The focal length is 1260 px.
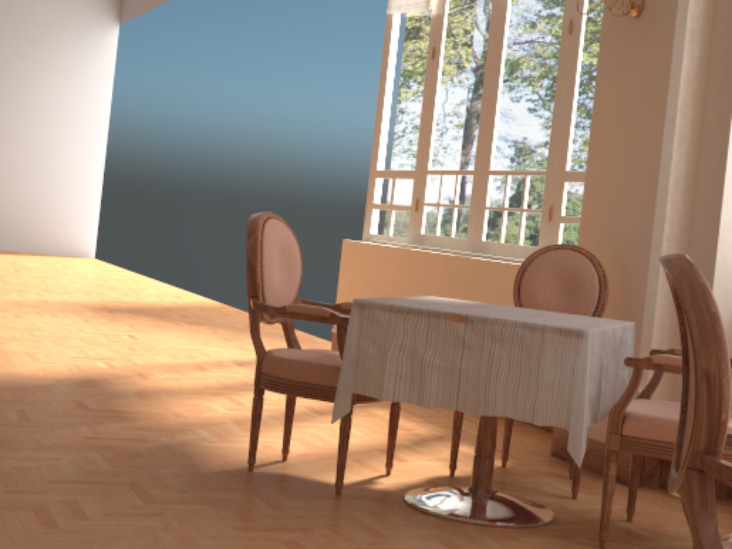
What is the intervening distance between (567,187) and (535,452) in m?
1.62

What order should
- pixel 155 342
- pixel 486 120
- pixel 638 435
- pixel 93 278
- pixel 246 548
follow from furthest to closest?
pixel 93 278 → pixel 155 342 → pixel 486 120 → pixel 638 435 → pixel 246 548

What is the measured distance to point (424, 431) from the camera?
586 cm

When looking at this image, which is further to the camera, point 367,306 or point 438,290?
point 438,290

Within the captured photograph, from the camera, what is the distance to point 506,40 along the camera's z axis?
24.0 ft

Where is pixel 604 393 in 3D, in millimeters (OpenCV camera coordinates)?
(779, 386, 4140)

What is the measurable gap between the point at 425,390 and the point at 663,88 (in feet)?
5.99

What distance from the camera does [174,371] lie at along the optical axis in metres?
6.97

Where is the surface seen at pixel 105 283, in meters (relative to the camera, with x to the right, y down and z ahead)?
(-2.78, 0.10, 13.42)

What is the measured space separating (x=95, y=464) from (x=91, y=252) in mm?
14492

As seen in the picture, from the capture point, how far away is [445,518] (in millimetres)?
4124

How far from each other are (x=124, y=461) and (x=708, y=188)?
2.47m

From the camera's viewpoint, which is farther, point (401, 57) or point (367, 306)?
point (401, 57)

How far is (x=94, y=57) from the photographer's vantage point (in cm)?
1828

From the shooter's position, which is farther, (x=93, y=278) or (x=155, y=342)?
(x=93, y=278)

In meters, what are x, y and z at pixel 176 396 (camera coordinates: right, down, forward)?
(-0.91, 0.59, 6.11)

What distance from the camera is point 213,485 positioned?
167 inches

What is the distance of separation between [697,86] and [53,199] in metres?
14.4

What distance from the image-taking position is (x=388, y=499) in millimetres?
4315

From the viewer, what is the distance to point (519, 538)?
3.97 meters

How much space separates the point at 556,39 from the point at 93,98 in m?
12.6

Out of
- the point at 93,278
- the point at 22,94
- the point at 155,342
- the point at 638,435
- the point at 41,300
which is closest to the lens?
the point at 638,435

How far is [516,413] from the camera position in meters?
3.90
